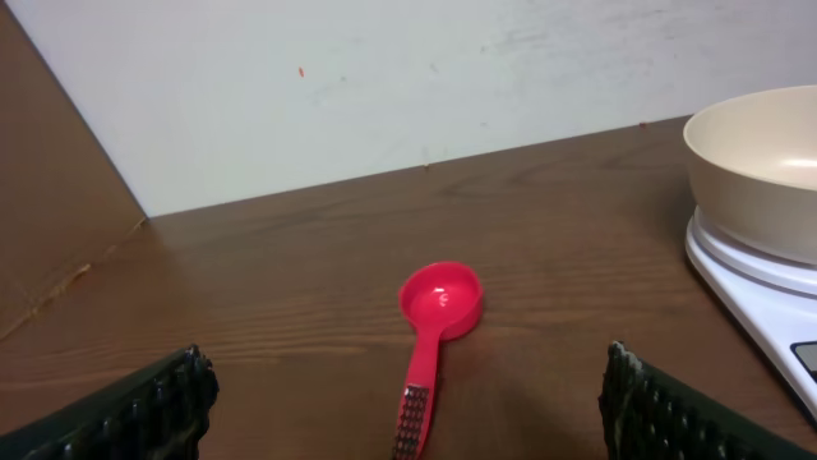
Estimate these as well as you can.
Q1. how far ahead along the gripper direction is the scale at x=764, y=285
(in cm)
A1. 14.7 centimeters

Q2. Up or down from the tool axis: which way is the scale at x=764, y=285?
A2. Down

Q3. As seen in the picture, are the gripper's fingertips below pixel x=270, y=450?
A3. No

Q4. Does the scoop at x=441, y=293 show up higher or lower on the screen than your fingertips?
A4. Higher

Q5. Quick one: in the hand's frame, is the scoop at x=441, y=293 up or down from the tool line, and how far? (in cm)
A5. Down by 12.7 centimeters

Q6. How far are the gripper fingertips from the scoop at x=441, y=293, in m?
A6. 0.251 meters

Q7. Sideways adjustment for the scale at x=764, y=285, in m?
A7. Right by 0.223 meters

